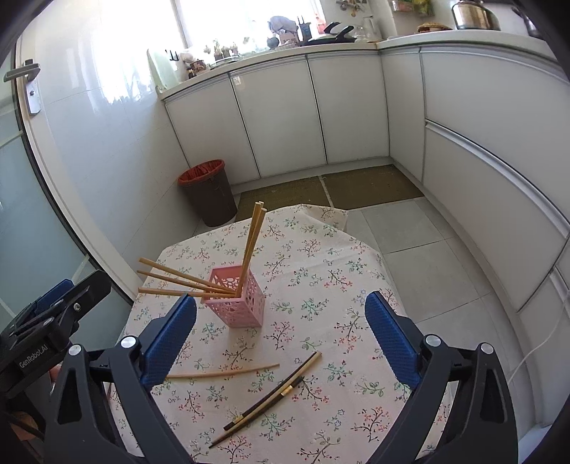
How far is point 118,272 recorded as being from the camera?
1.565 ft

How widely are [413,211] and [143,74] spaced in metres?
1.510

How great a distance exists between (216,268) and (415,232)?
0.797m

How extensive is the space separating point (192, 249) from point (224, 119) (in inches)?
31.60

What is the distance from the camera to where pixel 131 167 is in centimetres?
71.0

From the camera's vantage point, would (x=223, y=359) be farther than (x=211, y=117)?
No

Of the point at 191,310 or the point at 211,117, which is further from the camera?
the point at 211,117

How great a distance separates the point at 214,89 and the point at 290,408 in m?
1.276

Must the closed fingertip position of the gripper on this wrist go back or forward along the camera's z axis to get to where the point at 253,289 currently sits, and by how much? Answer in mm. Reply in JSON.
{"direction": "forward", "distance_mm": 246}

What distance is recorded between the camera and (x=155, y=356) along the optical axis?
0.216ft

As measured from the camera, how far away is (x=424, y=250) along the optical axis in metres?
0.715

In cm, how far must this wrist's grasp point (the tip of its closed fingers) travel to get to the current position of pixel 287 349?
25.5

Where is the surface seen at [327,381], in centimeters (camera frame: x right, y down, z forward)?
(7.1, 22.0, 27.6)

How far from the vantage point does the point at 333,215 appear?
0.654 metres

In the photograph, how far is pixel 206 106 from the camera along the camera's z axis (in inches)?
38.71

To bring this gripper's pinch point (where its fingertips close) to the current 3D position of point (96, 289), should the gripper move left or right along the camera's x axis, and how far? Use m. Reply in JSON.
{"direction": "left", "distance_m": 0.127}

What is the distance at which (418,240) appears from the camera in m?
0.760

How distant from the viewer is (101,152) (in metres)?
0.538

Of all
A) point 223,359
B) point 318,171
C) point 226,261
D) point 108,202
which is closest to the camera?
point 223,359

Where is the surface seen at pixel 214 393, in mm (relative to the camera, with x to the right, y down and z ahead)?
(-113, 266, 289)

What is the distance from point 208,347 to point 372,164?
1.309 m

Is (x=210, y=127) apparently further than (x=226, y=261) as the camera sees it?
Yes

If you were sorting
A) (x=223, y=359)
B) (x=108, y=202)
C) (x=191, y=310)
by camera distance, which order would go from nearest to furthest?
(x=191, y=310) → (x=223, y=359) → (x=108, y=202)

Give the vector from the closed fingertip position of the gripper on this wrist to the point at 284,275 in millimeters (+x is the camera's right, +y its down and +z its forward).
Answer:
(6, 46, 331)

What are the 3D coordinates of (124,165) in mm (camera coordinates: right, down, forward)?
(-614, -274, 666)

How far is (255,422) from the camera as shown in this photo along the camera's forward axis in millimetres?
242

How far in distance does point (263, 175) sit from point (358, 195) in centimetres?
57.1
